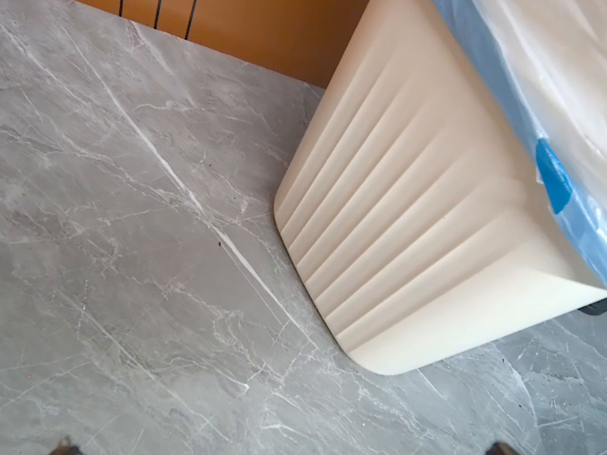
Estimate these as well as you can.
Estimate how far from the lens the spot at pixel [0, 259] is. Close to 27.1 cm.
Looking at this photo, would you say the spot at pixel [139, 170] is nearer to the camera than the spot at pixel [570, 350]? yes
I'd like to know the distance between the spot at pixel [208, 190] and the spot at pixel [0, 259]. Roughly 16.6 cm in a straight line.
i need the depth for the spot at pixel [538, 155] Its depth is about 17.4 cm.
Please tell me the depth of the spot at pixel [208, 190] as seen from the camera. Approximately 37.7 cm.
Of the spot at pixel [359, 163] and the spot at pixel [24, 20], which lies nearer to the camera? That would be the spot at pixel [359, 163].
